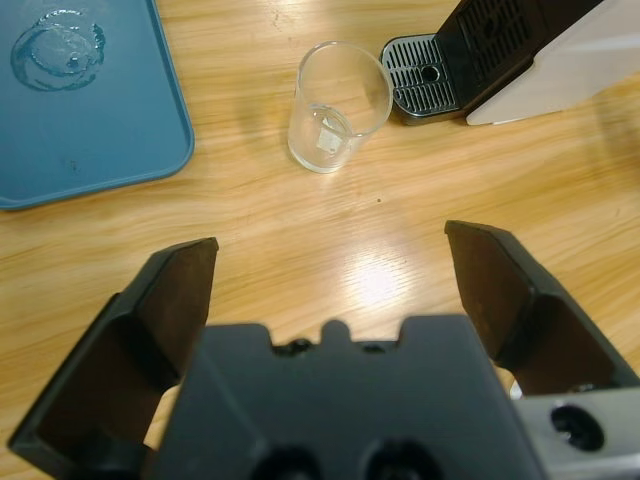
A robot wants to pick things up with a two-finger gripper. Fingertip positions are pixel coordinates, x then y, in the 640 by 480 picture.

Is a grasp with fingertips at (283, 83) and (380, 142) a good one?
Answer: Yes

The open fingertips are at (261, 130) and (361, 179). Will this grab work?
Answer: No

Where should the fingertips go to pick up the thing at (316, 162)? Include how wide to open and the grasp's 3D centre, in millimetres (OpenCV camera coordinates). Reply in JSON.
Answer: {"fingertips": [[289, 72], [385, 132]], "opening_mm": 90, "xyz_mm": [10, -128, 243]}

